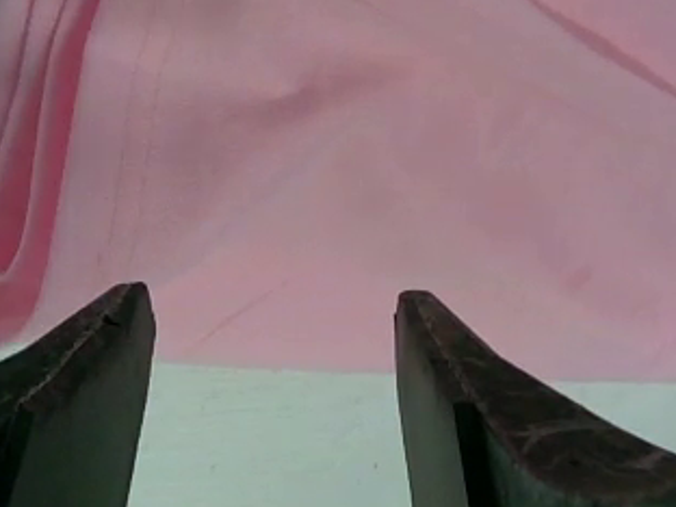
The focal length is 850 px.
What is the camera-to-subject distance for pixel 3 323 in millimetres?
199

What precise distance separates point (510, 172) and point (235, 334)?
101 mm

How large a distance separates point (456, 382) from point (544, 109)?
0.18 metres

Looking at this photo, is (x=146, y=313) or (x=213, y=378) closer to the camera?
(x=146, y=313)

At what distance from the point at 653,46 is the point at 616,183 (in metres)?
0.05

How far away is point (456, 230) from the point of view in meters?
0.28

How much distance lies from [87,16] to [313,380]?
153mm

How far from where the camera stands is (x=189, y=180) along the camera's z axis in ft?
0.68

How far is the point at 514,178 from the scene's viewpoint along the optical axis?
275mm

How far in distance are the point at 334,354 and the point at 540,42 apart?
0.385ft

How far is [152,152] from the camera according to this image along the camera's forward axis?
198 mm

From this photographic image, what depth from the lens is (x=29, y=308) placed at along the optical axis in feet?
0.66

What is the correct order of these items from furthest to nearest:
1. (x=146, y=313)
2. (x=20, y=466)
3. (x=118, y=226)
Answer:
(x=118, y=226) → (x=146, y=313) → (x=20, y=466)

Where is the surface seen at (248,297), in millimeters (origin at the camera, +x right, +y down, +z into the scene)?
(-26, 13, 245)

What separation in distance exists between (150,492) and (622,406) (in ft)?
0.83

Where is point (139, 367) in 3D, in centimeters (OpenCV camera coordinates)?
(-3.3, 1.9, 14.2)

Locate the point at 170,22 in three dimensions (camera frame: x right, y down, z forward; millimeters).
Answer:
(-37, -50, 182)

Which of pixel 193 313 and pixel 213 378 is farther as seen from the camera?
pixel 213 378

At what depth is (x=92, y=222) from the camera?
199 mm

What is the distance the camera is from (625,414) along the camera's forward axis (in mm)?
437

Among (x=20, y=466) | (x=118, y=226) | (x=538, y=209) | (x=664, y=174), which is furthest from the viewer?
(x=664, y=174)

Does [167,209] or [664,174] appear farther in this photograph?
[664,174]

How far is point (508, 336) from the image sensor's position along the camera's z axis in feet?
1.09
